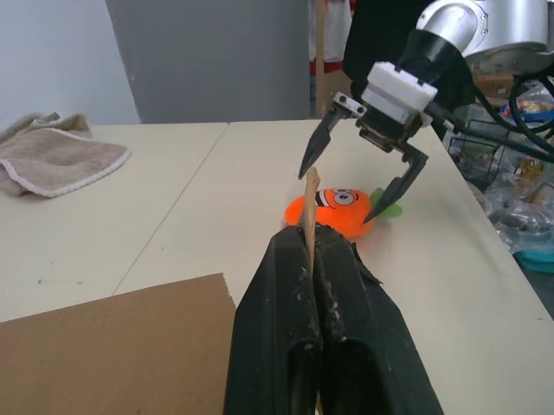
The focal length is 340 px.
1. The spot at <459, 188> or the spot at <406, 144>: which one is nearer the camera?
the spot at <406, 144>
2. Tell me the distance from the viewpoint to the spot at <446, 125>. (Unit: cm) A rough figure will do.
about 28 cm
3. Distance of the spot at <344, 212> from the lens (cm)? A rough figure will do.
about 33 cm
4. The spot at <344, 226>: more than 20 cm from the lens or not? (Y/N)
Y
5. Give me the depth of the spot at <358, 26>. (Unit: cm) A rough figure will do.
about 82 cm
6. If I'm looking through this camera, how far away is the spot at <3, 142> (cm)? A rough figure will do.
about 58 cm
